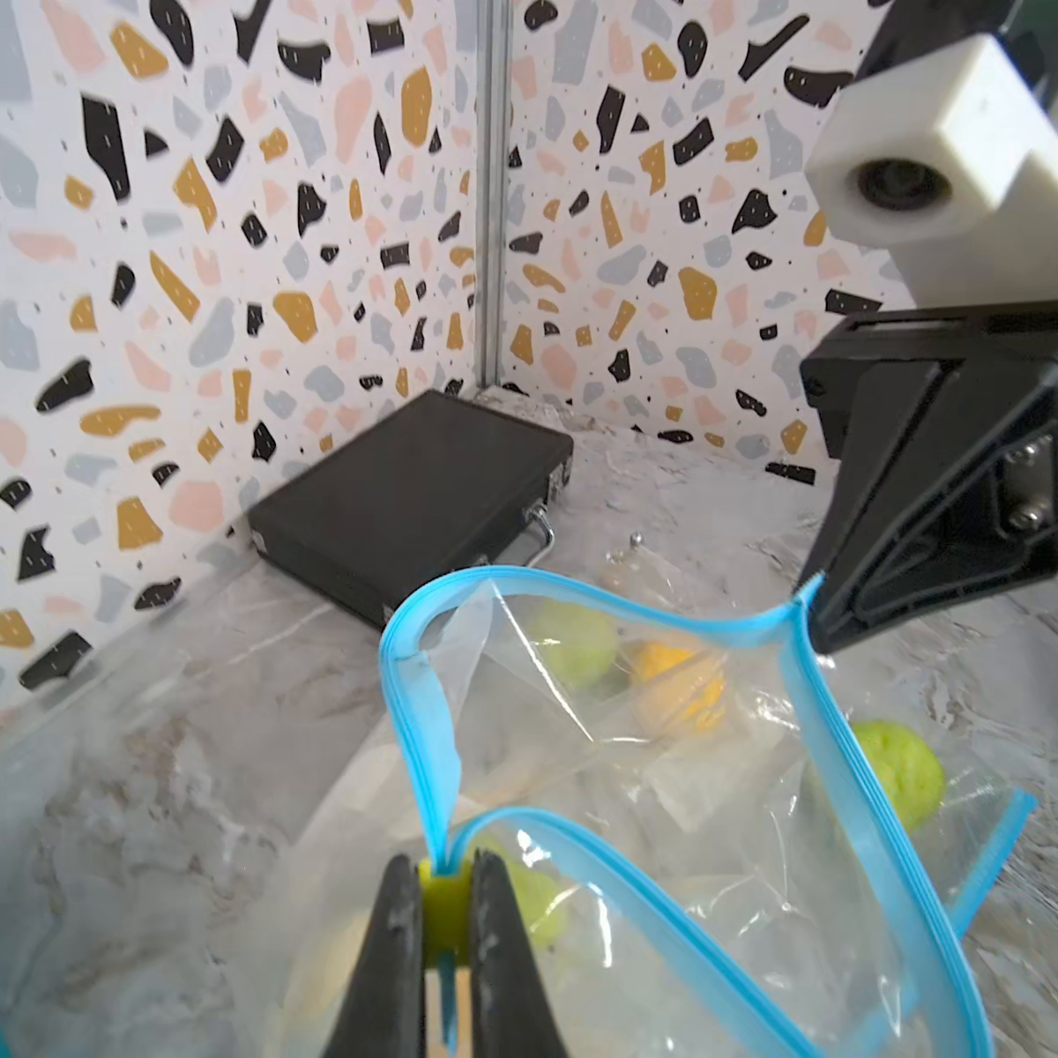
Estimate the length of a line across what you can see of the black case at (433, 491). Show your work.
Actual span ≈ 30.0 cm
Edge pixels: (301, 580), (534, 425)
Span in pixels = √((534 - 301)² + (580 - 425)²) = 280 px
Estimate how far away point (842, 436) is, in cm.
21.2
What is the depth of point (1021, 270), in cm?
15.7
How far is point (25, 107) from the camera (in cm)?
37.6
